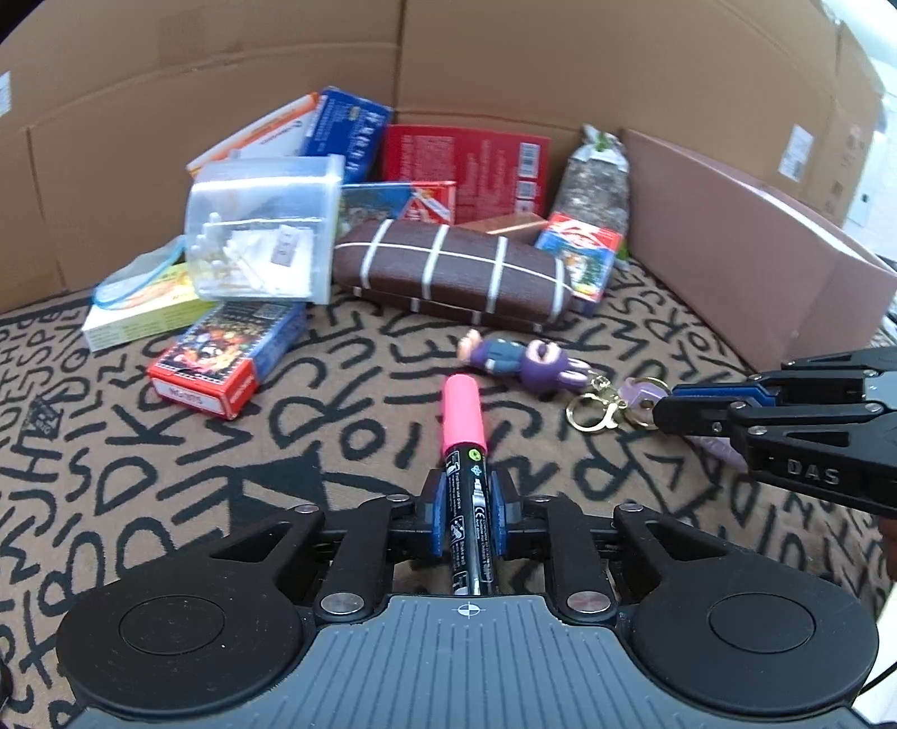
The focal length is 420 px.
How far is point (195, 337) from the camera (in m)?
0.203
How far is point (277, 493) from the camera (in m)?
0.162
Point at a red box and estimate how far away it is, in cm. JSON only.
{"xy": [471, 167], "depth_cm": 30.4}
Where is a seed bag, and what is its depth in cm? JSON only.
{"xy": [593, 190], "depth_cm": 33.5}
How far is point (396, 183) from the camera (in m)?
0.274
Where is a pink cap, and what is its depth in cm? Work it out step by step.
Pixel: (465, 415)
Edge pixels: (441, 416), (482, 413)
Size in pixels = sqrt((482 - 441)^2 + (416 - 413)^2) = 41 px
True size ≈ 1.7 cm
Distance = focal length * true size / size in pixels = 420 * 1.7 / 41 = 17.4 cm
